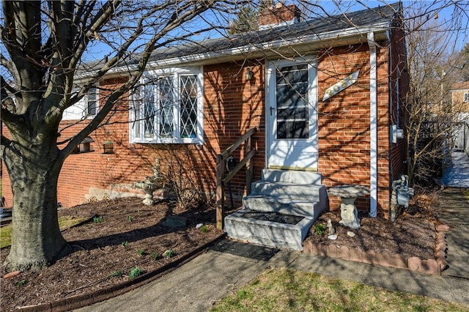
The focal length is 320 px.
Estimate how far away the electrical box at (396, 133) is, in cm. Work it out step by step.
Endpoints: (394, 124), (394, 143)
Actual size ≈ 34.0 cm
Size in pixels = 143 - 124 = 19 px
Depth = focal length · actual size / size in pixels = 320 · 34.0 / 19 = 572.6 cm
